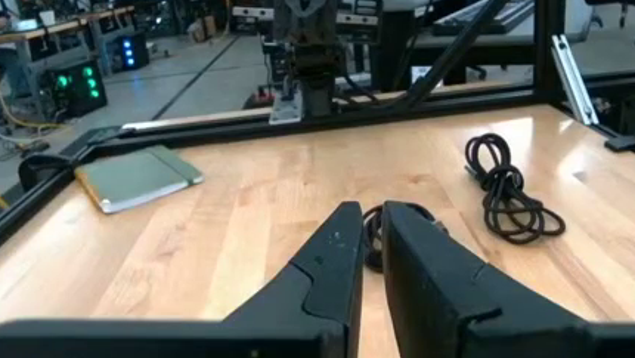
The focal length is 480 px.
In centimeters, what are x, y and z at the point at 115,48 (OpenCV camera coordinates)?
(-238.9, -155.3, 562.0)

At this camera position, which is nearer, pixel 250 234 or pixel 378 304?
pixel 378 304

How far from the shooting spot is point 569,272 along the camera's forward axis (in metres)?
0.37

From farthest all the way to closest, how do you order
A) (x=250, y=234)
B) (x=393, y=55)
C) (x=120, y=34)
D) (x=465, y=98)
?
(x=120, y=34) > (x=393, y=55) > (x=465, y=98) > (x=250, y=234)

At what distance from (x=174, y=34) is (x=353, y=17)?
5707 mm

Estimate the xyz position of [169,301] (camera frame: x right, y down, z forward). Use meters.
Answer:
(-0.123, 0.101, 0.408)

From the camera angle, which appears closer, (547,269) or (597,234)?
(547,269)

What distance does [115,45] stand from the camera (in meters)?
5.61

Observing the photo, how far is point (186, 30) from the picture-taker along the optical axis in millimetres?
5747

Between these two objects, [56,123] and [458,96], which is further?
[56,123]

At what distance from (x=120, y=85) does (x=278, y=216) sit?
5448 millimetres

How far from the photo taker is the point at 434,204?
496mm

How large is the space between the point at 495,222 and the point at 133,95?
5087mm

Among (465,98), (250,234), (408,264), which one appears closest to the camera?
(408,264)

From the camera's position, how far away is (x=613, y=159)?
541 mm

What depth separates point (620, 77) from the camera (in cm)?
76.9

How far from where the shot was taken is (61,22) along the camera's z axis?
4.77 m

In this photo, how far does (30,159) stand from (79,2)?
547.9 cm

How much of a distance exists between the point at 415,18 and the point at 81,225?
774mm

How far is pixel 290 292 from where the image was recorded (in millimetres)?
67

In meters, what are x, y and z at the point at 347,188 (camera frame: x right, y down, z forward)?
(0.036, 0.011, 0.560)

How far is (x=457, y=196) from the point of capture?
1.661ft

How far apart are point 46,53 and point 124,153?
4701 mm
